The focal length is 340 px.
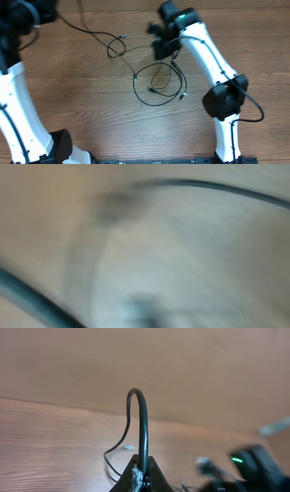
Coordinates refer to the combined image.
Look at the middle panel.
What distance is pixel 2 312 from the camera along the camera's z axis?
0.327 metres

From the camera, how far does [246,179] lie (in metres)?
0.221

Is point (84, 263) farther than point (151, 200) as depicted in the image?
Yes

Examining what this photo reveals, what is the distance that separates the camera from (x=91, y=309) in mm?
289

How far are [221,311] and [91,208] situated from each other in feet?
0.413

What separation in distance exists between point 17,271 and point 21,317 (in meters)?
0.043

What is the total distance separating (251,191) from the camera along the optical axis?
0.725ft

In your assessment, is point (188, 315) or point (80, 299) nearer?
point (188, 315)

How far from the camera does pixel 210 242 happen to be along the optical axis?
0.239 metres

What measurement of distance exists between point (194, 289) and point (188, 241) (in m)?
0.036

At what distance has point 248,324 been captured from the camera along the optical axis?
0.241 m

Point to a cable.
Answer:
(18,290)

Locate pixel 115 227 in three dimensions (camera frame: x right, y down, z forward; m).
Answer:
(-0.022, -0.015, 0.264)

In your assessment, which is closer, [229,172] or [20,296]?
[229,172]

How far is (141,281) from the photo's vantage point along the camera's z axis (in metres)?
0.265

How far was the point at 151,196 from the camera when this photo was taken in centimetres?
24.8

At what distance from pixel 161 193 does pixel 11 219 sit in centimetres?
13.6

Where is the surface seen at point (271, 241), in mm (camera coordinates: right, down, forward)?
(85, -3, 223)
